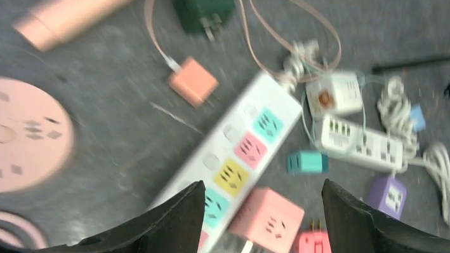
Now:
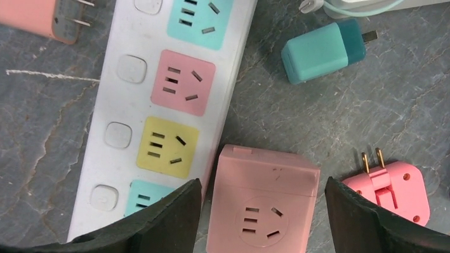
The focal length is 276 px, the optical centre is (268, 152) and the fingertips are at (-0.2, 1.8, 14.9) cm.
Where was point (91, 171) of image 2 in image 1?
[190, 174]
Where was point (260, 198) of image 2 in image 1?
[278, 216]
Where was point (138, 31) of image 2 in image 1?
[240, 119]
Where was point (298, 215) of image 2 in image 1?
[291, 231]
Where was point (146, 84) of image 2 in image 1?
[233, 143]
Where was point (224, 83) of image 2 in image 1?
[267, 159]
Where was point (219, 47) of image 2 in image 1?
[271, 142]
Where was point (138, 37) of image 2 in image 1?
[239, 122]
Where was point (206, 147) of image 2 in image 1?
[248, 186]
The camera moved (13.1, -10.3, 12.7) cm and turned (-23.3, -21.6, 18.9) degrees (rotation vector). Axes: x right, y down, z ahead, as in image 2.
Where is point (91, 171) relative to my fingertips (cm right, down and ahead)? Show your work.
In image 1: (190, 174)
Lens distortion: small
Without the rotation = (190, 174) rotated by (23.3, 21.6, -18.9) degrees = (287, 68)
Shift in x = 287 - 91 = 196 px
Pixels from centre = 287 - 268 = 19 px
Depth = (focal length × move right - pixels from centre × move ahead) / shift = (276 × 13.1 - 19 × 12.7) / 196 = (3615.6 - 241.3) / 196 = 3374.3 / 196 = 17.2 cm
Right of the camera = (x - centre x) × depth / focal length = (91 - 268) × 17.2 / 276 = -11.0 cm
Down from the camera = (y - centre y) × depth / focal length = (171 - 152) × 17.2 / 276 = 1.2 cm
Offset = (right, down, depth) - fingertips = (-11.0, 1.2, 17.2) - (-0.2, 1.8, 14.9) = (-10.8, -0.6, 2.3) cm
Between the fingers? no
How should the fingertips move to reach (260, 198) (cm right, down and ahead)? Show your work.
In image 1: (278, 216)
Lens distortion: small
Without the rotation = (278, 216) rotated by (23.3, 21.6, -18.9) degrees = (391, 77)
Shift in x = 391 - 260 = 131 px
Pixels from centre = 391 - 268 = 123 px
Depth = (focal length × move right - pixels from centre × move ahead) / shift = (276 × 13.1 - 123 × 12.7) / 131 = (3615.6 - 1562.1) / 131 = 2053.5 / 131 = 15.7 cm
Right of the camera = (x - centre x) × depth / focal length = (260 - 268) × 15.7 / 276 = -0.5 cm
Down from the camera = (y - centre y) × depth / focal length = (198 - 152) × 15.7 / 276 = 2.6 cm
Offset = (right, down, depth) - fingertips = (-0.5, 2.6, 15.7) - (-0.2, 1.8, 14.9) = (-0.3, 0.8, 0.8) cm
Between the fingers? maybe
